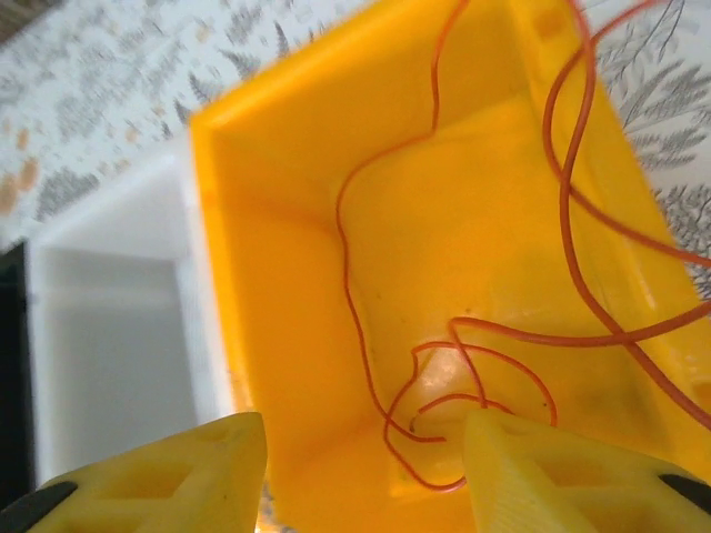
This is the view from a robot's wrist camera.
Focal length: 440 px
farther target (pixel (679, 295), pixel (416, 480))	pixel (416, 480)
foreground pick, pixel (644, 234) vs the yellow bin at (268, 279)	pixel (644, 234)
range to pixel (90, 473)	7 cm
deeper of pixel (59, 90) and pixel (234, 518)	pixel (59, 90)
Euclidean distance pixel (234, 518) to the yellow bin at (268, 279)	9 cm
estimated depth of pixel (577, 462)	7 cm
